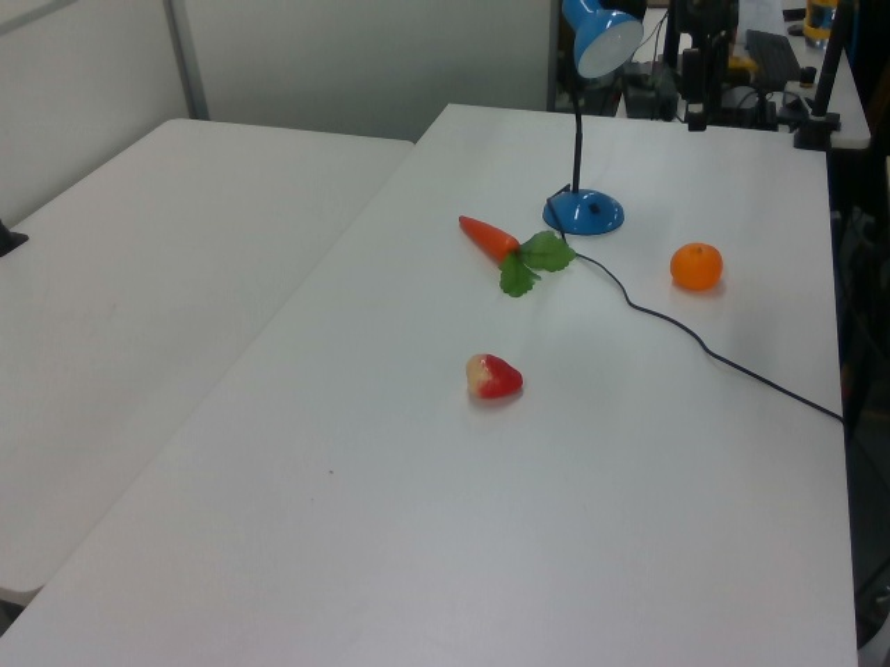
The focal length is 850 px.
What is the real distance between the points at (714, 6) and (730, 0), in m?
0.02
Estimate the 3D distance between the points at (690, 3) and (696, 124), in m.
0.14
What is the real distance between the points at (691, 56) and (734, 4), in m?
0.08
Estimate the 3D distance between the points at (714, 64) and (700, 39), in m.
0.04
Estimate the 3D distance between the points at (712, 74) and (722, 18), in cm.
6.3
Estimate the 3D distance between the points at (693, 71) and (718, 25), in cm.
6.2
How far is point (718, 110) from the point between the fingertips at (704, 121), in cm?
4.3
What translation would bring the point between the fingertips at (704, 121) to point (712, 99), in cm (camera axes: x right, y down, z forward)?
1.8, -3.5, 2.3
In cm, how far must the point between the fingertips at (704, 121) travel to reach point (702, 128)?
4.8
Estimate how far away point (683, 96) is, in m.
1.01
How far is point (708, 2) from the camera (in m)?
0.99
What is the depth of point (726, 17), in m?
1.00
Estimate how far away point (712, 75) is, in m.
1.02
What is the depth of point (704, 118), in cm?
104.0
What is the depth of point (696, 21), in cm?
100.2
